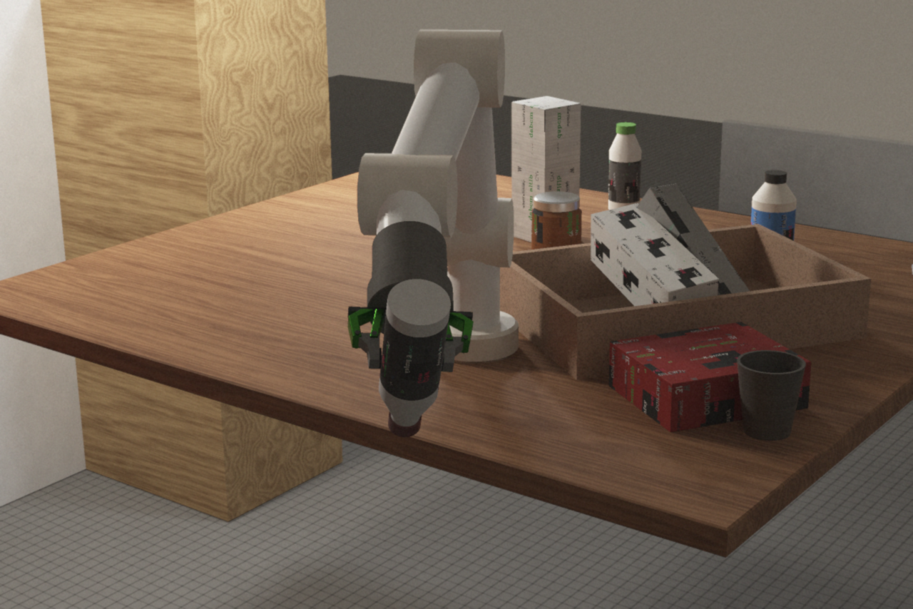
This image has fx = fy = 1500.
Input: What's the camera depth reading for the box at (543, 154)?
A: 2.15 m B: 1.19 m
Output: A
Input: I'm checking: the surface at (164, 401) further than 4 m from the camera?
A: Yes B: No
Output: B
Input: What's the z-distance of the cup at (769, 392) from the camera?
A: 0.70 m B: 1.50 m
Output: B
Input: Could you tell me how far apart the cup at (769, 392) and the box at (543, 154) really are?
A: 0.39 m B: 0.74 m
Output: B
Input: Depth-wise, how much farther is the surface at (547, 157) than the surface at (424, 130)?
A: 2.12 m B: 3.76 m C: 1.19 m D: 0.67 m
Output: D
Input: For this image, determine the depth of the bottle at (624, 167).
A: 1.62 m B: 3.37 m C: 2.34 m
Output: C
